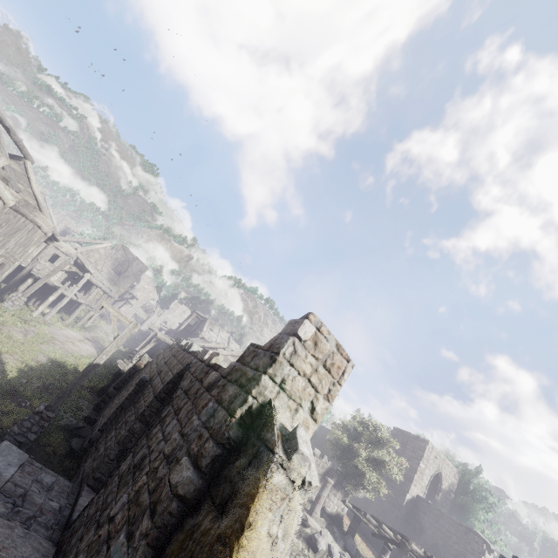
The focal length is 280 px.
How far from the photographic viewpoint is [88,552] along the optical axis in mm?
3865

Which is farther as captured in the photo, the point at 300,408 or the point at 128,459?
the point at 128,459

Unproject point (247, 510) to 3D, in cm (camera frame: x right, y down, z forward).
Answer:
(-32, 232, 280)

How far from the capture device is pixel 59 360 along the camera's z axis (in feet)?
54.6

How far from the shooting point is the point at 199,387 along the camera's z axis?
6527 millimetres

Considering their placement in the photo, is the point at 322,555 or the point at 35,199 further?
the point at 35,199

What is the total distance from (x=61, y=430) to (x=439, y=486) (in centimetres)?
3233

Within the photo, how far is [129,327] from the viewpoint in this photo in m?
10.0

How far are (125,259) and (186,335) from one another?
1611 centimetres

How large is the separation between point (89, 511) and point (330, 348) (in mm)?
6328

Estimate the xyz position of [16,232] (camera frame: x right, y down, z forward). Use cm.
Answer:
(-1618, -287, 1717)

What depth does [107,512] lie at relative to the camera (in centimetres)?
520

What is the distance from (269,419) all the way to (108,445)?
325 inches

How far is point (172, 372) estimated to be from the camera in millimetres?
9453

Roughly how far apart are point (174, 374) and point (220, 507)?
21.2 ft

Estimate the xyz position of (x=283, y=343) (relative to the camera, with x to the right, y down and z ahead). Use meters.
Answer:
(0.08, 1.01, 4.42)

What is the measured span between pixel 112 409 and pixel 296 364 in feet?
34.6

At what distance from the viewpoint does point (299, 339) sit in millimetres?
4402

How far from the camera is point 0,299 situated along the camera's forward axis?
64.7ft

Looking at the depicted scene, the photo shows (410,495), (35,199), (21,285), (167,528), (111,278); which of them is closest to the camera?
(167,528)

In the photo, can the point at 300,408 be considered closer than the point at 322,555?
Yes

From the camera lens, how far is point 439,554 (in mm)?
21703

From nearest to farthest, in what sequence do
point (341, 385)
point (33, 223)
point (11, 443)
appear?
point (341, 385), point (11, 443), point (33, 223)
